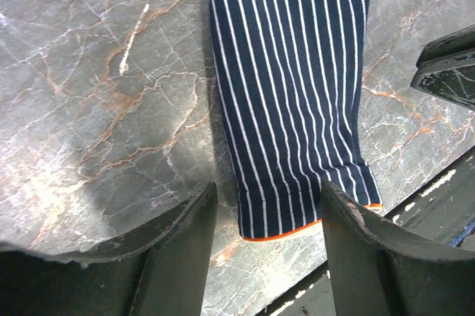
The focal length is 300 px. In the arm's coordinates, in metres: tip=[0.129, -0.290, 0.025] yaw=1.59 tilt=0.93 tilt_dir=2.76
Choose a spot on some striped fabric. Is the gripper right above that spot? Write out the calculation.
Striped fabric: pixel (287, 29)
Going straight down, the gripper lands at: (265, 188)
Offset right in the image ≈ 0.017 m
Offset up in the image ≈ 0.084 m
Image right, in the arm's axes = (cos(yaw), sin(yaw)) = (cos(1.59), sin(1.59)) = (-0.019, 1.000)
Image up, in the arm's axes = (-sin(yaw), cos(yaw)) = (-1.000, -0.019)
Move = offset right × image right + offset up × image up = 0.017 × (-0.019, 1.000) + 0.084 × (-1.000, -0.019) = (-0.084, 0.015) m
New position = tip + move = (0.129, -0.290) + (-0.084, 0.015) = (0.045, -0.275) m
Length of the move = √((-0.084)² + 0.015²) = 0.085 m
Lined up (within 0.02 m)? 0.085 ≥ 0.02, so no
